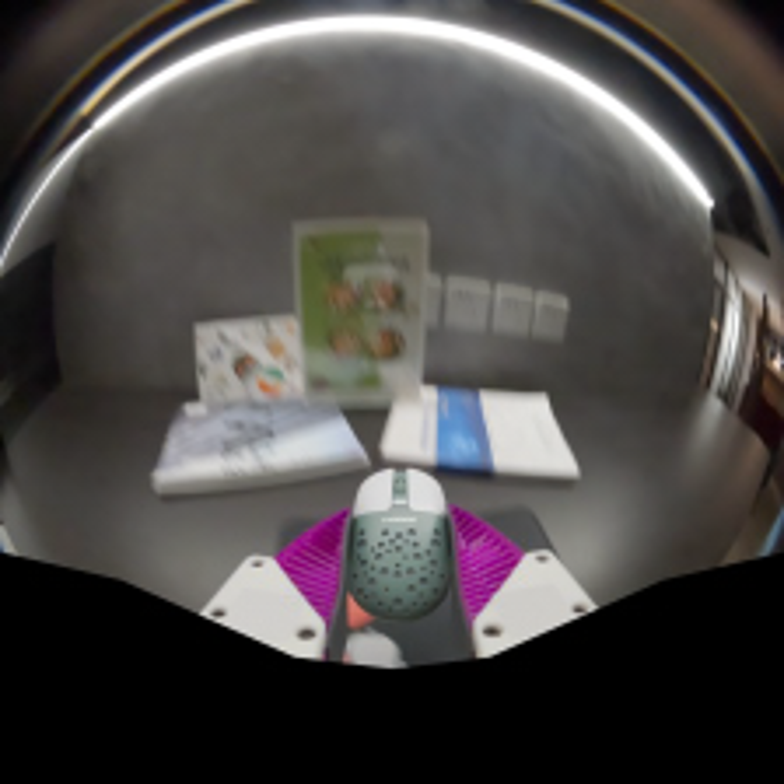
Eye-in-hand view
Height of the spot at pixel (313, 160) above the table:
0.46 m.
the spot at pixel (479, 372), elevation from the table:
0.05 m.
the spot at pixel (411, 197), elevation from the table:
0.39 m.
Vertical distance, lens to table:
0.27 m.
